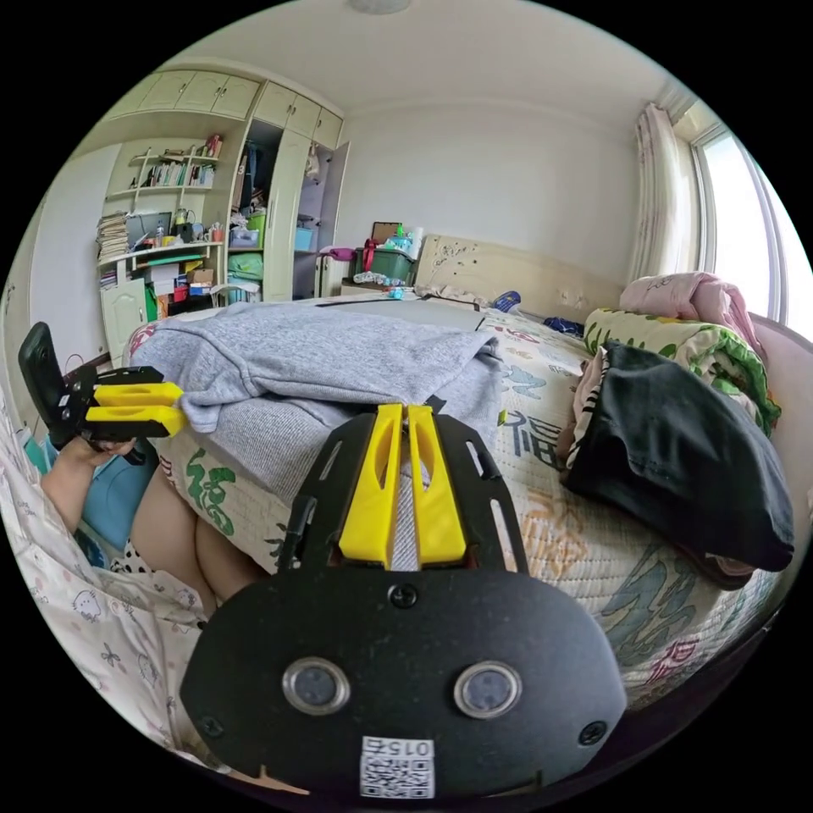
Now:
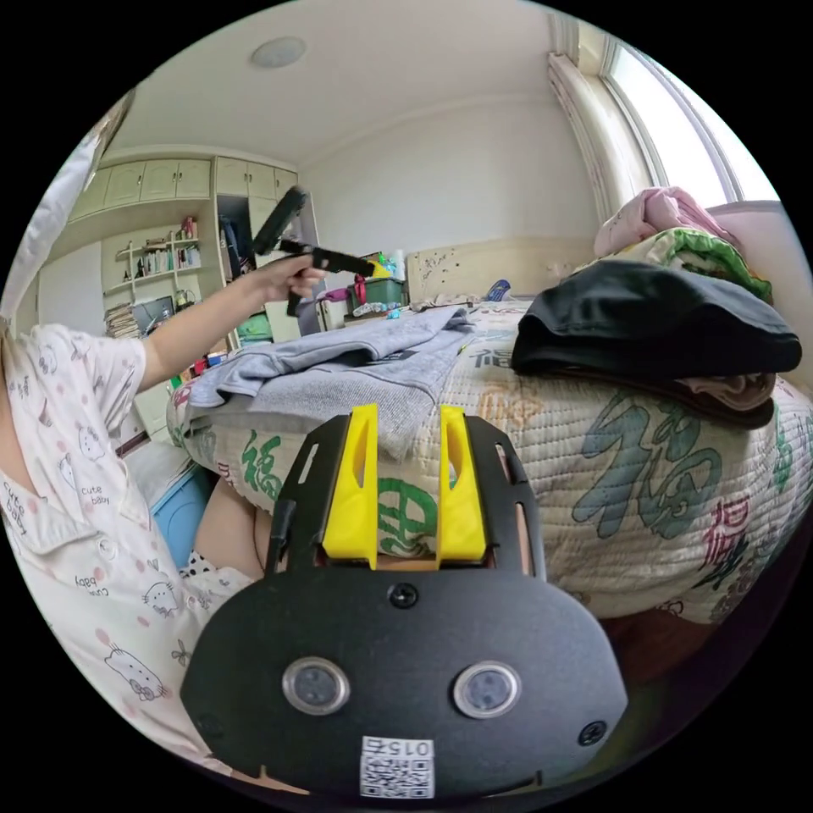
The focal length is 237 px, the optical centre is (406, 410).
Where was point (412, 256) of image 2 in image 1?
[431, 237]
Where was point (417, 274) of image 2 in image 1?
[430, 258]
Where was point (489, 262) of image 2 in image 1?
[507, 269]
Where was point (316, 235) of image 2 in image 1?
[340, 185]
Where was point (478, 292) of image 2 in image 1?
[487, 296]
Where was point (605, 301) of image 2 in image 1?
[684, 440]
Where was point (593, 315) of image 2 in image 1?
[670, 456]
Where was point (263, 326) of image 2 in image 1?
[256, 266]
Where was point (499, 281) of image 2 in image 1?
[510, 292]
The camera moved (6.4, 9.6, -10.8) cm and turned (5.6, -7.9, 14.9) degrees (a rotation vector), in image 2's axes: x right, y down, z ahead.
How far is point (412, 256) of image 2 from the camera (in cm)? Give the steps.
Same point in image 1: (431, 237)
Lens distortion: too large to triangulate
Depth by eye: about 274.1 cm
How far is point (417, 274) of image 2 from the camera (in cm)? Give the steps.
Same point in image 1: (430, 258)
Lens distortion: too large to triangulate
Depth by eye: about 280.1 cm
